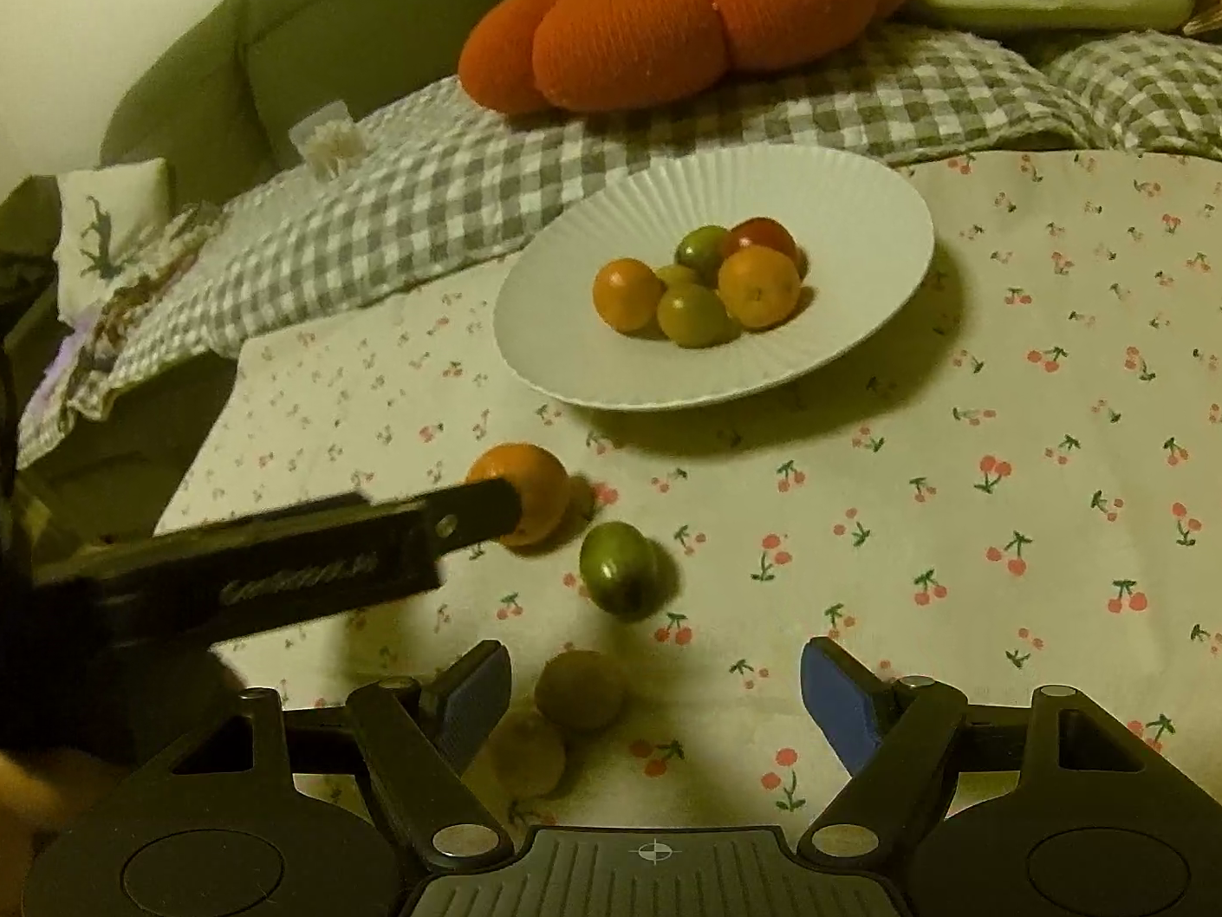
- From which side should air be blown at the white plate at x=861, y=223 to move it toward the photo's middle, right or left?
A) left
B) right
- B
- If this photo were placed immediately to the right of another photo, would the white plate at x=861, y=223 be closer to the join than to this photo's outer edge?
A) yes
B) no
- B
